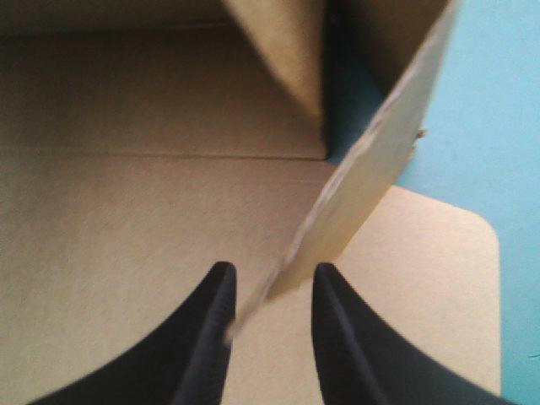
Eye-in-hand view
Q: Which is farther away in this picture, the surface at (74, 159) or the surface at (276, 327)?
(a) the surface at (74, 159)
(b) the surface at (276, 327)
A: a
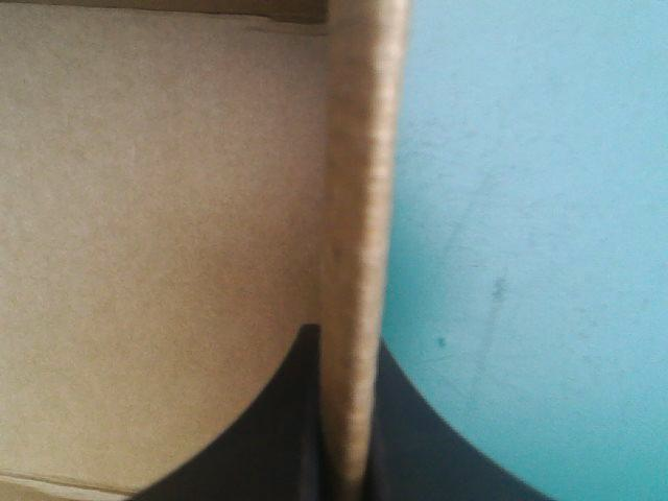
Q: Which is farther away in this picture, the surface at (503, 462) or the surface at (213, 459)?
(a) the surface at (213, 459)
(b) the surface at (503, 462)
A: b
